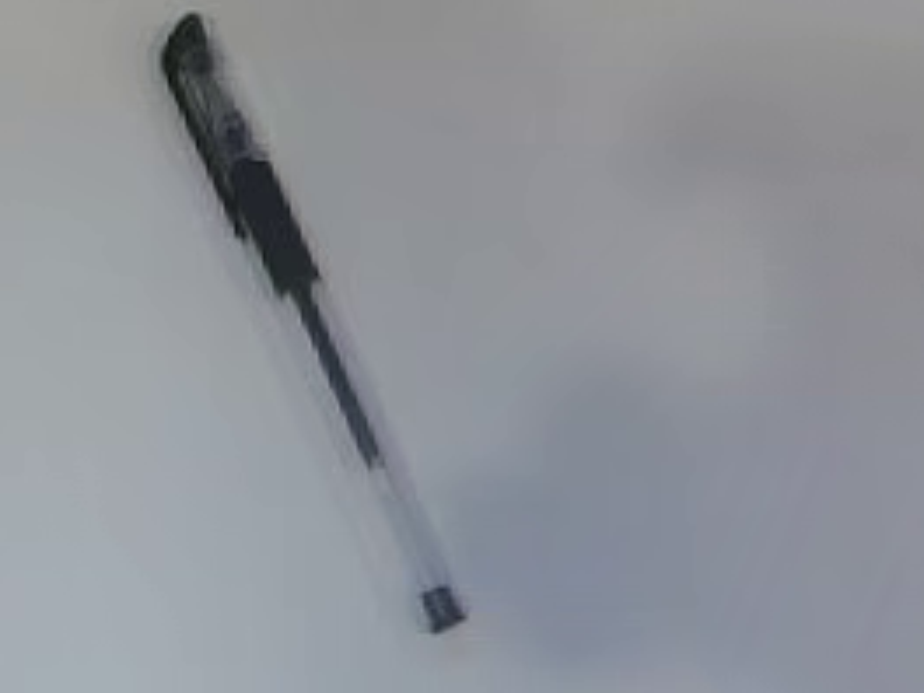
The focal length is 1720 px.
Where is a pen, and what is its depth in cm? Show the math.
Location: (243, 176)
Edge pixels: (175, 24), (445, 628)
Size in pixels = √((445 - 175)² + (628 - 24)²) = 662 px
True size ≈ 15.0 cm
Distance = focal length · true size / size in pixels = 1720 · 15.0 / 662 = 39.0 cm
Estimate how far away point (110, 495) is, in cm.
36.9
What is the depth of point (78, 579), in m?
0.364
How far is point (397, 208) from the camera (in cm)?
39.3
